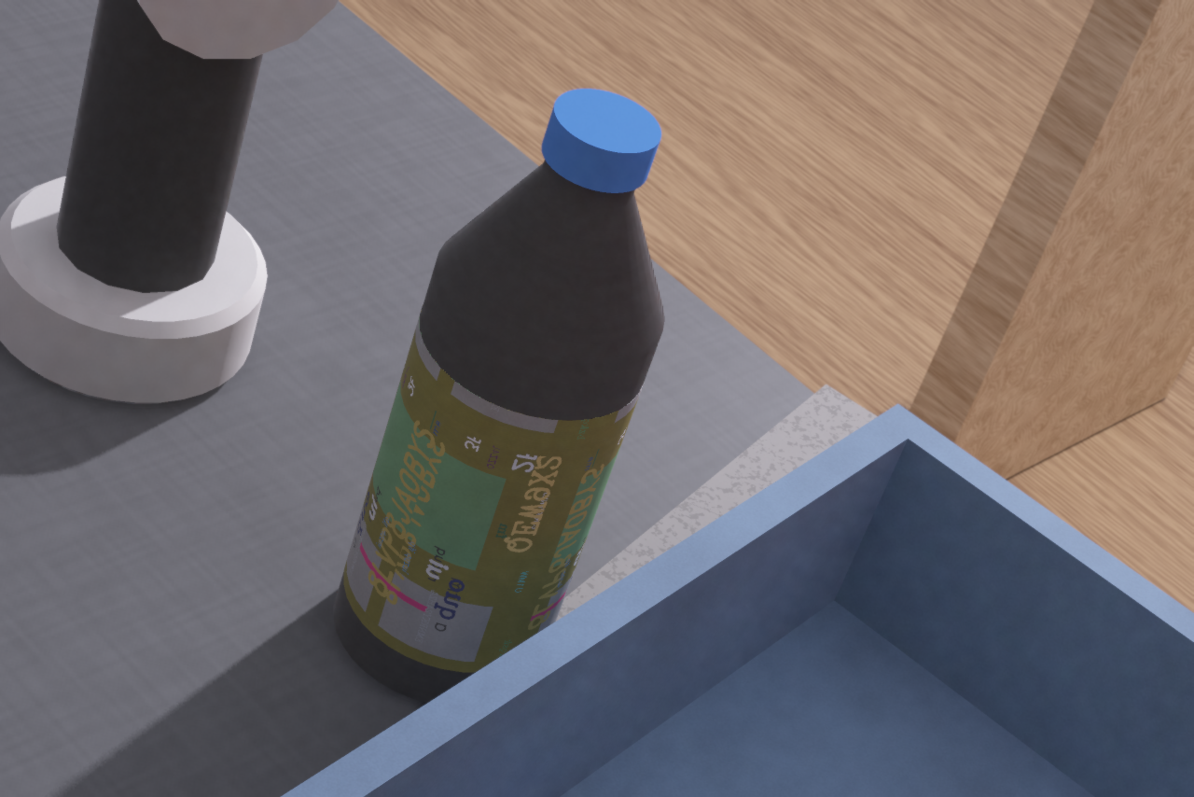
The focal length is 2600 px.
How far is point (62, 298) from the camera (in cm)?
83.4
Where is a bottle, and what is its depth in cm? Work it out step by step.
Location: (508, 410)
Endpoints: (405, 363), (626, 430)
Apparent span = sqrt((626 - 405)^2 + (430 - 363)^2) = 231 px
True span: about 6.5 cm
Depth = focal length * true span / apparent span = 2600 * 6.5 / 231 = 73.2 cm
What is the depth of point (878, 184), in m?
2.589
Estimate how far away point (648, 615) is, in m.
0.732
